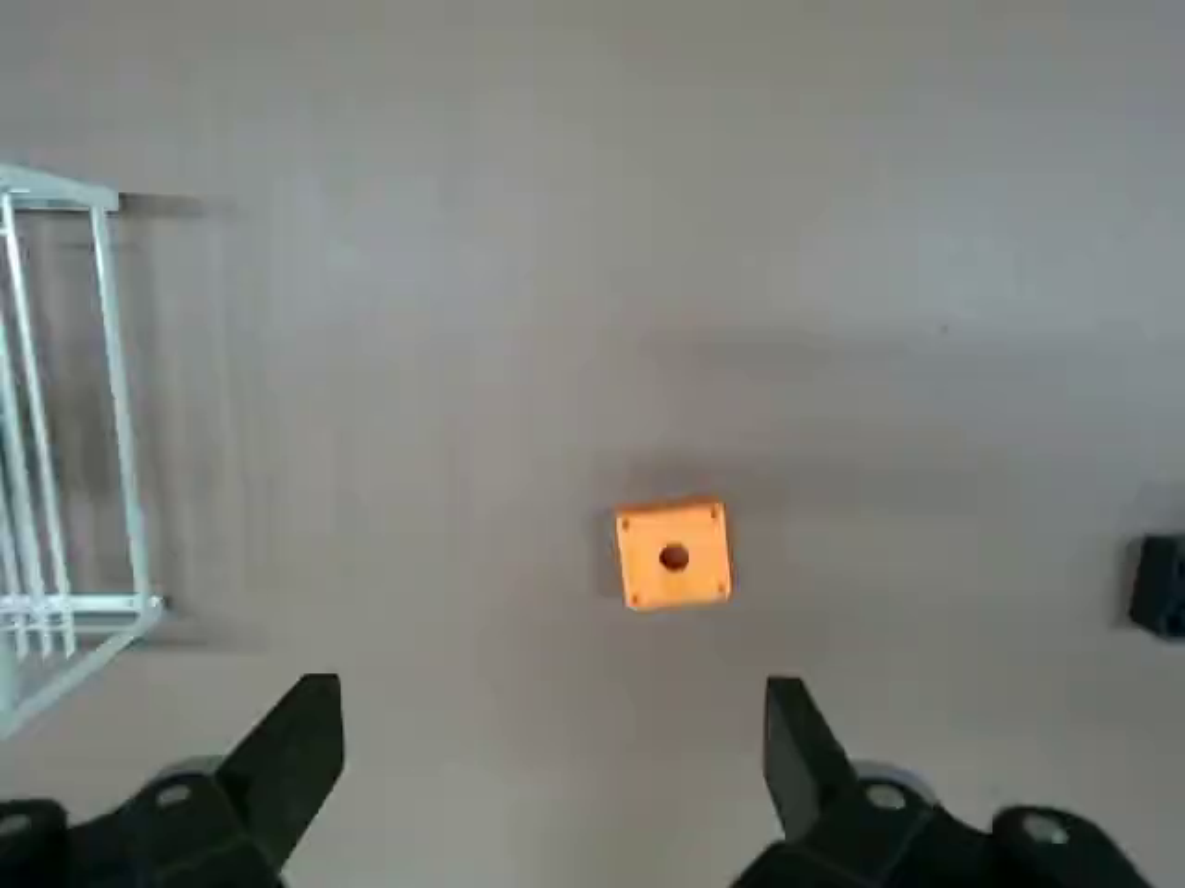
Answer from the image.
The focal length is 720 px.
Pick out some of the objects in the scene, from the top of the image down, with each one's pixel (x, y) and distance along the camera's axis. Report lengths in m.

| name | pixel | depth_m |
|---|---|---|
| orange square block | [671, 554] | 0.522 |
| white dish rack | [54, 637] | 0.544 |

